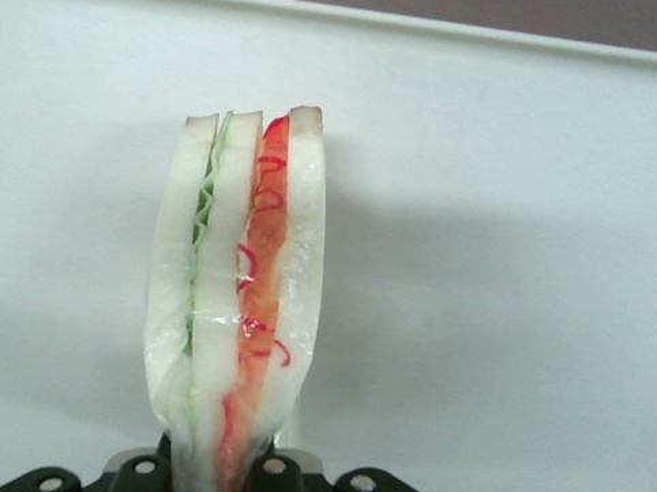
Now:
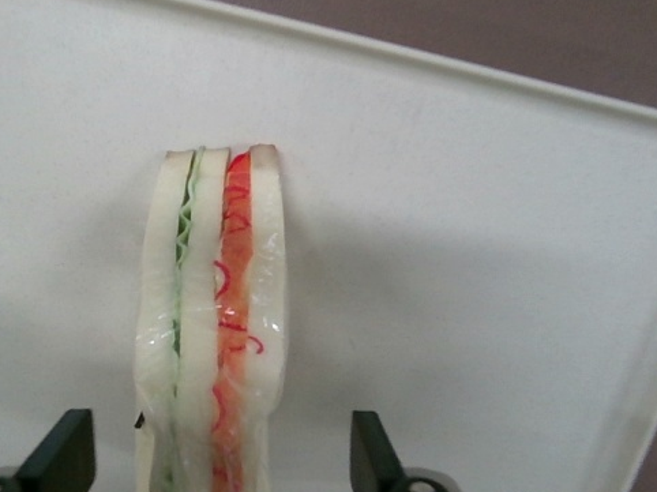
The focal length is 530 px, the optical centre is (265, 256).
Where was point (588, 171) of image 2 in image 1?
out of view
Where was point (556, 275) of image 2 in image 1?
[634, 242]
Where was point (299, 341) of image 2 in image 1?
[376, 325]
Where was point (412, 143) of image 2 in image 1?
[480, 121]
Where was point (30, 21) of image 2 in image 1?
[99, 34]
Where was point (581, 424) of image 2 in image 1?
out of view
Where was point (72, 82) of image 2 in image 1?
[142, 90]
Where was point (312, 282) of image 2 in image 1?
[386, 267]
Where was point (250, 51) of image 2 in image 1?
[313, 43]
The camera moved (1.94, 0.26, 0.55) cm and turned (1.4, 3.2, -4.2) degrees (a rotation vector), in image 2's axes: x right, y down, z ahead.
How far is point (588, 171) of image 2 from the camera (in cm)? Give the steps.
Same point in image 1: out of view, so can't triangulate
Estimated depth ~ 22.5 cm
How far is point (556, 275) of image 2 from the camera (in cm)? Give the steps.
Same point in image 1: (634, 242)
Lens distortion: small
Corrected for the turn = (634, 242) rotated by (-1.4, -3.2, 4.2) degrees = (591, 280)
Parallax in x = 591 - 556 = 35 px
Pixels from centre = 591 - 265 = 326 px
Depth = (focal length * move right - pixels from centre * move ahead) / parallax = (530 * 1.94 - 326 * 0.55) / 35 = (1028.2 - 179.3) / 35 = 848.9 / 35 = 24.3 cm
